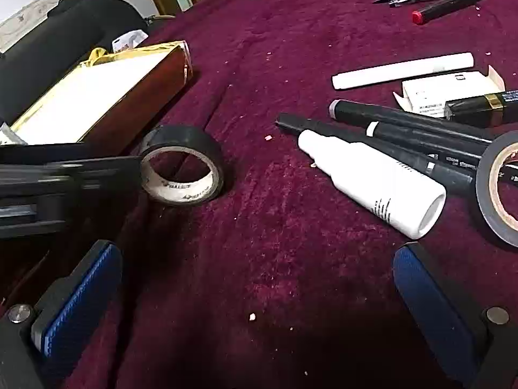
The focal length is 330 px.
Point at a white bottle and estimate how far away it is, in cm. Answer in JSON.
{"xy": [403, 197], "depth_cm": 14.2}
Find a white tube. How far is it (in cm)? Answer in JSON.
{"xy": [457, 62], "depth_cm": 23.1}
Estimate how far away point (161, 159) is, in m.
0.268
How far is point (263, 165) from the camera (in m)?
0.228
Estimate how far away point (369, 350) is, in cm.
11.7
